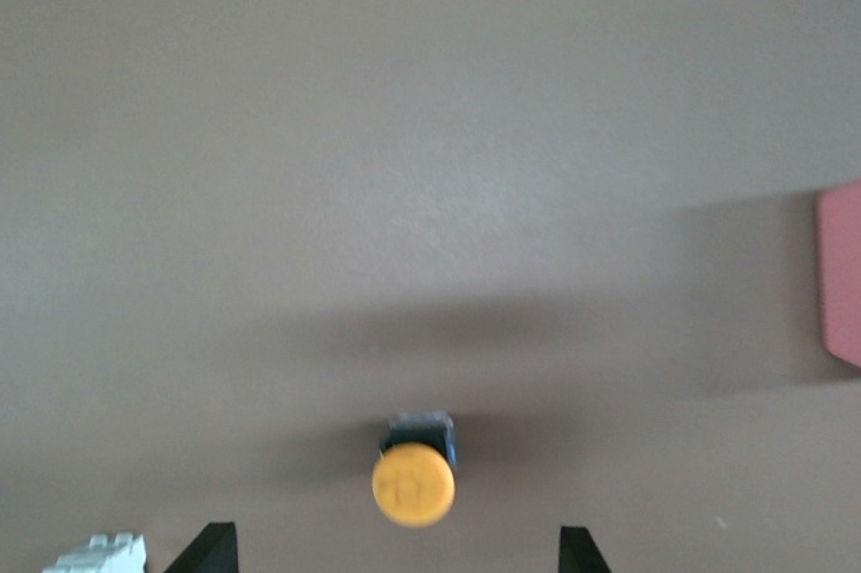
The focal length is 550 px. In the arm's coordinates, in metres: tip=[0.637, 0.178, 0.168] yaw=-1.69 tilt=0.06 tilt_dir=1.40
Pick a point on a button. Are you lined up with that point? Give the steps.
Button: at (412, 484)
Spot straight below the gripper: (436, 407)
Gap right in the image ~ -0.007 m
Gap up in the image ~ -0.019 m
Image right, in the arm's axes = (cos(yaw), sin(yaw)) = (cos(-1.69), sin(-1.69)) = (-0.119, -0.993)
Image up, in the arm's axes = (-sin(yaw), cos(yaw)) = (0.993, -0.119)
Move = gap right * image right + gap up * image up = -0.007 * (-0.119, -0.993) + (-0.019) * (0.993, -0.119) = (-0.018, 0.009) m
Goal = tip + move = (0.637, 0.178) + (-0.018, 0.009) = (0.619, 0.187) m
Distance to move = sqrt((-0.018)**2 + 0.009**2) = 0.02012 m
Lined up (within 0.02 m)? 0.02012 >= 0.02, so no
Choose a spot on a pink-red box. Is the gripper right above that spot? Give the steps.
Pink-red box: at (854, 276)
Spot straight below the gripper: (436, 407)
Gap right in the image ~ 0.221 m
Gap up in the image ~ 0.077 m
Image right, in the arm's axes = (cos(yaw), sin(yaw)) = (cos(-1.69), sin(-1.69)) = (-0.119, -0.993)
Image up, in the arm's axes = (-sin(yaw), cos(yaw)) = (0.993, -0.119)
Move = gap right * image right + gap up * image up = 0.221 * (-0.119, -0.993) + 0.077 * (0.993, -0.119) = (0.050, -0.229) m
Goal = tip + move = (0.637, 0.178) + (0.050, -0.229) = (0.687, -0.051) m
Distance to move = sqrt(0.050**2 + (-0.229)**2) = 0.234 m
Lined up (within 0.02 m)? 0.234 >= 0.02, so no
